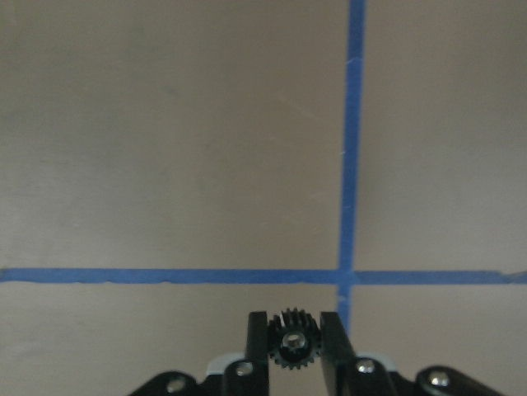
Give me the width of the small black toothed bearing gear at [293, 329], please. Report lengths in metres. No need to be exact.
0.02
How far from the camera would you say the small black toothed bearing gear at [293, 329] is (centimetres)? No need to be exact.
14
